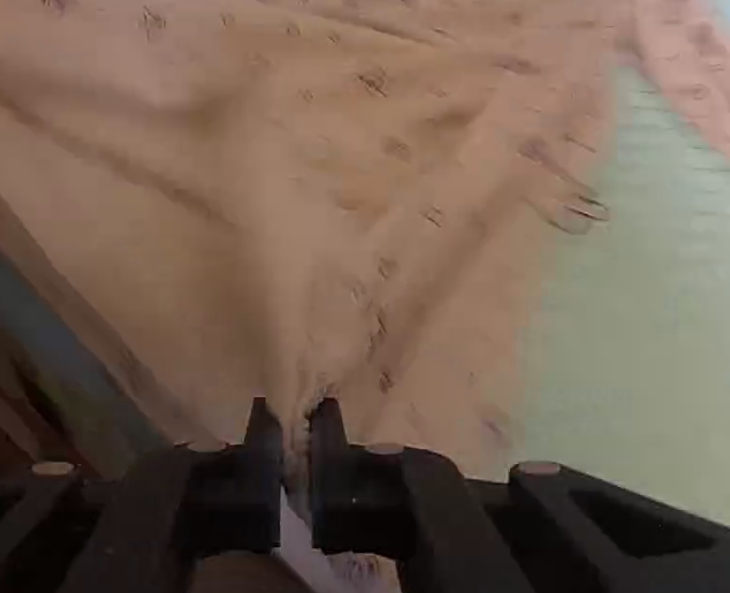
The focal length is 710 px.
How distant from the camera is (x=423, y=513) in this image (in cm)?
8.2

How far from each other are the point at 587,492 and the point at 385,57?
0.664ft

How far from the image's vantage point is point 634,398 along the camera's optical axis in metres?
0.189

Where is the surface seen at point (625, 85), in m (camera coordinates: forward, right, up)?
(0.301, 0.120, 0.094)

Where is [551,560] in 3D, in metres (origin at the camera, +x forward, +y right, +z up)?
(0.075, 0.021, -0.030)

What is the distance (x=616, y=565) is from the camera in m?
0.066

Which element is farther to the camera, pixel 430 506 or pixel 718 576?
pixel 430 506

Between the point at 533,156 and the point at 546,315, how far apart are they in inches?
2.57

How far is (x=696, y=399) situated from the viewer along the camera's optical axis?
0.202 meters

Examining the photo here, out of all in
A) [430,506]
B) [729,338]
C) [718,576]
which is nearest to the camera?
[718,576]

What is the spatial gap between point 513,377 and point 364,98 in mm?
108

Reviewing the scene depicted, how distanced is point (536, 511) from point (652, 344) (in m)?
0.140

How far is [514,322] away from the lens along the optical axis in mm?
191

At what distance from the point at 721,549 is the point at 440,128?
18.6 centimetres

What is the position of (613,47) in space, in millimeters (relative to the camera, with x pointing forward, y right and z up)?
(319, 123, 119)

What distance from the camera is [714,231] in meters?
0.248

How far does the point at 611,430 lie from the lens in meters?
0.180

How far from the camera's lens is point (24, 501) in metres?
0.076

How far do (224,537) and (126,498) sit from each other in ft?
0.058

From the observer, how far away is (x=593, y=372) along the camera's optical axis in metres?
0.190

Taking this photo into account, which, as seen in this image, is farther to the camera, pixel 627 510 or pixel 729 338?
pixel 729 338

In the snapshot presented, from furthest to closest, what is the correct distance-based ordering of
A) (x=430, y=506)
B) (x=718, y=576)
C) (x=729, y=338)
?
(x=729, y=338) → (x=430, y=506) → (x=718, y=576)

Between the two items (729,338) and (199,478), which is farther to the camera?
(729,338)
